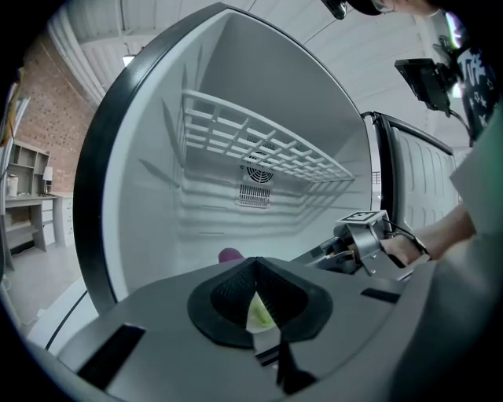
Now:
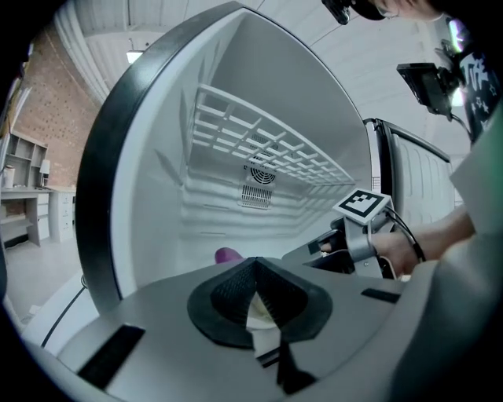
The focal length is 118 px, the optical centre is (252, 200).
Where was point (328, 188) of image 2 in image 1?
[327, 185]
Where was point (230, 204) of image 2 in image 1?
[228, 204]
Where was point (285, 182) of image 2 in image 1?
[283, 180]
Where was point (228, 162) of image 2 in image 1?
[224, 162]
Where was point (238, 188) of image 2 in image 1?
[235, 187]
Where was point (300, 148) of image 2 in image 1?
[293, 145]
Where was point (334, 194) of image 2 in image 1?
[334, 190]
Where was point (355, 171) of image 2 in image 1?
[354, 166]
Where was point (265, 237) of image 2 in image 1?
[264, 236]
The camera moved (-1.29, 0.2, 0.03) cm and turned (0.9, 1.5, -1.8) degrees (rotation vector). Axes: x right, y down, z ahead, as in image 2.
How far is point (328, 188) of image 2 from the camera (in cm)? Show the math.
Match in image 1: (327, 185)
Lens distortion: too large to triangulate
Depth by eye ≈ 31.5 cm
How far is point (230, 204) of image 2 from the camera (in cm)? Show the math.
Match in image 1: (228, 204)
Lens distortion: small
Corrected for the turn = (228, 204) rotated by (-0.9, -1.5, 1.8) degrees = (225, 205)
Disparity in x = 225 - 230 = -5 px, too small to triangulate
Depth by eye ≈ 27.2 cm
